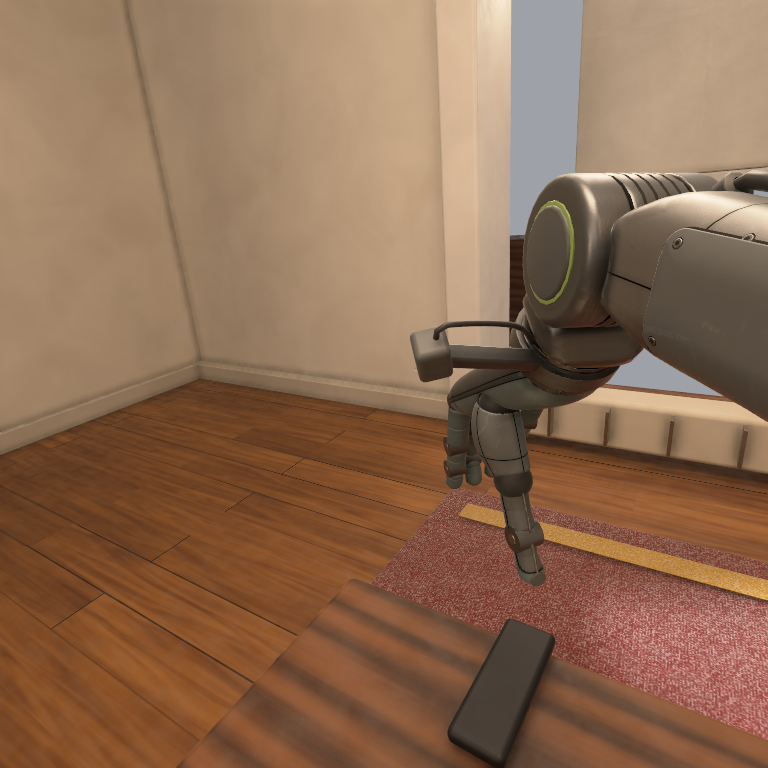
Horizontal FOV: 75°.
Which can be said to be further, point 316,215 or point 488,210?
point 316,215

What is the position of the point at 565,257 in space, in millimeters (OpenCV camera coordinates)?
(80, -56, 221)

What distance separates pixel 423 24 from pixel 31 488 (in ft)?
7.076

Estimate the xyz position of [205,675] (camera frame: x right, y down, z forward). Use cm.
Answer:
(-36.3, 59.3, 101.4)

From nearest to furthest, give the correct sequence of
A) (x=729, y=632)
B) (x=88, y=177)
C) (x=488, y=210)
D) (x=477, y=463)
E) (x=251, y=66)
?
(x=477, y=463) → (x=729, y=632) → (x=488, y=210) → (x=251, y=66) → (x=88, y=177)

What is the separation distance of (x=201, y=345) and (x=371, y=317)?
4.095 ft

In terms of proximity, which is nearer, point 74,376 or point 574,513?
point 574,513

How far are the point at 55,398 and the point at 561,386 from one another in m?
2.614

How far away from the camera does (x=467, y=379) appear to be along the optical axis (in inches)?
14.58

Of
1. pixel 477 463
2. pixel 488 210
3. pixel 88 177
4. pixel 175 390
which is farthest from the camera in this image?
pixel 175 390

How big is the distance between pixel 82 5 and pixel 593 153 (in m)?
2.501

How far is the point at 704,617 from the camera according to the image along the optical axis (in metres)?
1.033

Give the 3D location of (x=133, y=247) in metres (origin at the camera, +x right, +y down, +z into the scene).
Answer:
(-1.285, -0.700, 2.555)

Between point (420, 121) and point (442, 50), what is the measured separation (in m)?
0.260

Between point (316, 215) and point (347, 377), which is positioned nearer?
point (316, 215)

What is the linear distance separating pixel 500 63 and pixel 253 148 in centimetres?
113.8

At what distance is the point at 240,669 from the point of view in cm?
102.1

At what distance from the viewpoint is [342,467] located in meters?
1.789

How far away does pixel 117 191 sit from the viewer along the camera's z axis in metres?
2.454

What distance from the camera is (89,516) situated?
5.293 feet

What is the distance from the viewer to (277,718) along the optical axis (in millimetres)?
440

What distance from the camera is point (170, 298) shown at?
2.766 m

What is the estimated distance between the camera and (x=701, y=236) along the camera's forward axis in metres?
0.162
